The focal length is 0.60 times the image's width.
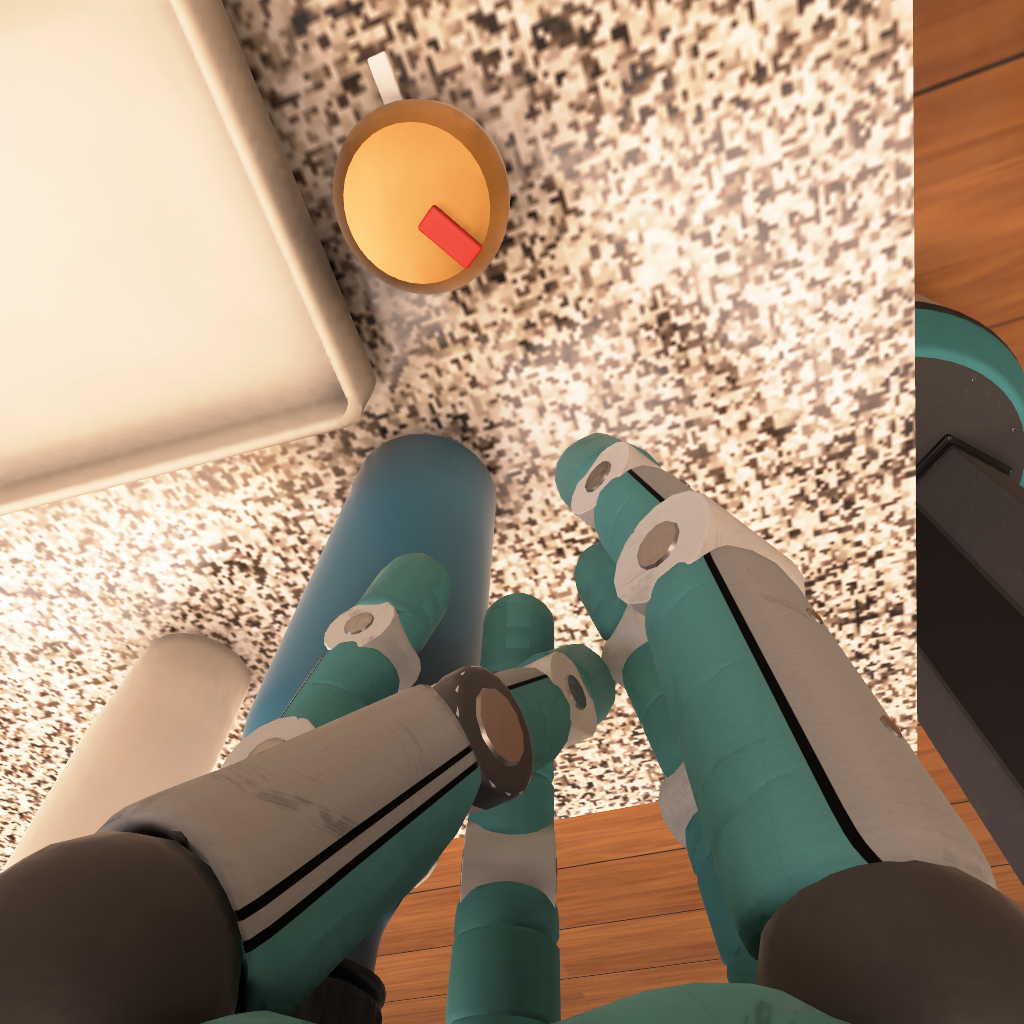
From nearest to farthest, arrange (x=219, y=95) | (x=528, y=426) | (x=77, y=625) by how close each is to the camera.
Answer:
(x=219, y=95) < (x=528, y=426) < (x=77, y=625)

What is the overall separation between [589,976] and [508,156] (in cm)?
320.0

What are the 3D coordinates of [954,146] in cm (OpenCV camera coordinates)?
(70.1, -57.9, 99.6)

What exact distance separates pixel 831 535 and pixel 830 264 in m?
0.119

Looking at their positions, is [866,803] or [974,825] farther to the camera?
[974,825]

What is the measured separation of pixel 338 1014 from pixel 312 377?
0.646 ft

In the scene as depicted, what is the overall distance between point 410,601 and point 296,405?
13.4 centimetres

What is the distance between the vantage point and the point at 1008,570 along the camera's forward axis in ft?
2.690

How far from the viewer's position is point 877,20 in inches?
7.22

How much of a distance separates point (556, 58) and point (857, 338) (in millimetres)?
143

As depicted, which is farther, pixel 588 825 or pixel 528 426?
pixel 588 825

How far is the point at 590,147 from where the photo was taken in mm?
202

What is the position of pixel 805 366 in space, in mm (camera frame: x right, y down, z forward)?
(112, -55, 240)

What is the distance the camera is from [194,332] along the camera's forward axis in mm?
232

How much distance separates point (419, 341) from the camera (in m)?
0.237

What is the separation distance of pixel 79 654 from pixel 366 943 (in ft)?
0.952

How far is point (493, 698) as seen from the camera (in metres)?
0.085

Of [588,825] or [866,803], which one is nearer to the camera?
[866,803]

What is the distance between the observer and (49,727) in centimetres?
36.4

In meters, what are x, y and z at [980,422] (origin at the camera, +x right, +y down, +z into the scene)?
(0.724, -0.138, 0.971)

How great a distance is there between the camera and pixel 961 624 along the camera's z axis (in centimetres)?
85.0

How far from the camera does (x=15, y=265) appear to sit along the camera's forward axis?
22.0 centimetres

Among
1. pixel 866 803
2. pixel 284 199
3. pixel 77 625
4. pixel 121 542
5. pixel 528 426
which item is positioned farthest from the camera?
pixel 77 625
